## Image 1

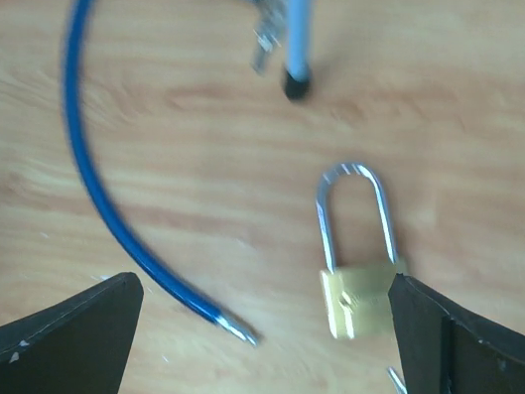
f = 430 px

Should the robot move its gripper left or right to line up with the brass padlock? Right.
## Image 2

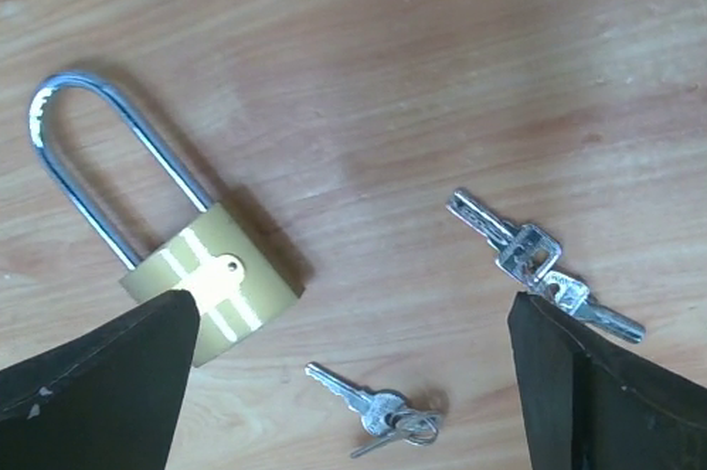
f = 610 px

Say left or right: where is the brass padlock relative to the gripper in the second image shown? Left.
